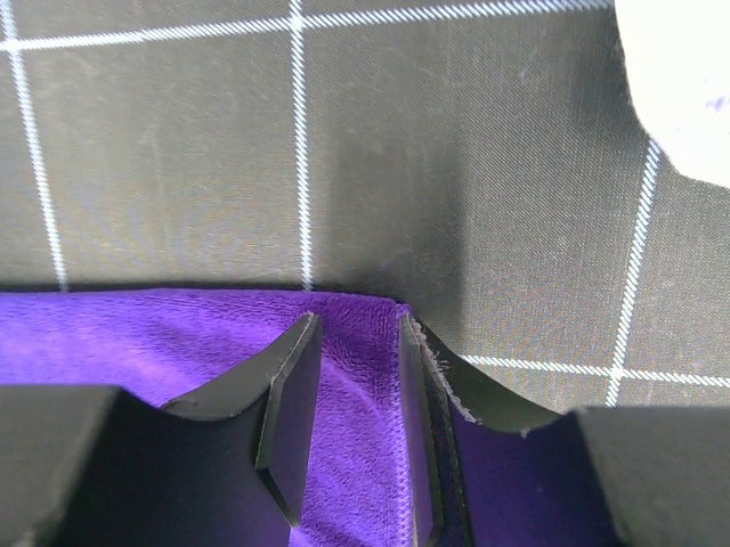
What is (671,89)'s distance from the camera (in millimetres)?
94

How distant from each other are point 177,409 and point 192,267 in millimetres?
107

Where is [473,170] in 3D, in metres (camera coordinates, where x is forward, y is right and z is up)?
(0.137, 0.033, 0.031)

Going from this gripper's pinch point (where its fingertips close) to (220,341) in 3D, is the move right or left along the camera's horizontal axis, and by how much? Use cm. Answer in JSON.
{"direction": "left", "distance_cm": 5.2}

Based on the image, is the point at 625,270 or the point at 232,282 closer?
the point at 625,270

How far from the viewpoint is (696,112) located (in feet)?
0.288

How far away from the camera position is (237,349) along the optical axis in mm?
167

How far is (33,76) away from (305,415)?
160 millimetres

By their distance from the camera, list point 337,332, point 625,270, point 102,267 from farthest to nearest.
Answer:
point 102,267, point 337,332, point 625,270

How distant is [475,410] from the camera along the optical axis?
7.3 centimetres

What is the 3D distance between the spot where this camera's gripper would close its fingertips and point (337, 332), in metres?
0.011

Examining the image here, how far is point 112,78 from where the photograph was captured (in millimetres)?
155

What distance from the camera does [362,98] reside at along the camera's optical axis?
138mm

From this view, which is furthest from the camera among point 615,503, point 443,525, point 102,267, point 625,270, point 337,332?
point 102,267

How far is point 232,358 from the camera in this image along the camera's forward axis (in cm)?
16.8

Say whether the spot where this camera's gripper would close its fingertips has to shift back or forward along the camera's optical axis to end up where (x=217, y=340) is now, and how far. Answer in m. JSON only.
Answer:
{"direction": "forward", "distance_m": 0.019}

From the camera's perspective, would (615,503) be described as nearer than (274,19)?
Yes

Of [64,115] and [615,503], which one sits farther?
[64,115]

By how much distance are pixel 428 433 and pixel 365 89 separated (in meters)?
0.102

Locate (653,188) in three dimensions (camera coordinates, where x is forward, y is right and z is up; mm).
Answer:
(127, 82, 24)

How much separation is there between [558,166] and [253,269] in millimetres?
107

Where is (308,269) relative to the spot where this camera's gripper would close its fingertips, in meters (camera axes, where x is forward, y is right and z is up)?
(0.009, -0.018, 0.019)

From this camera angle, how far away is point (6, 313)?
0.186 meters

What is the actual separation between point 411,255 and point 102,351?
0.431 ft

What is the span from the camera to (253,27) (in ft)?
0.458

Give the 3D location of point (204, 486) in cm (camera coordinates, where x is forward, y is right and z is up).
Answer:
(5.3, -1.9, -2.5)
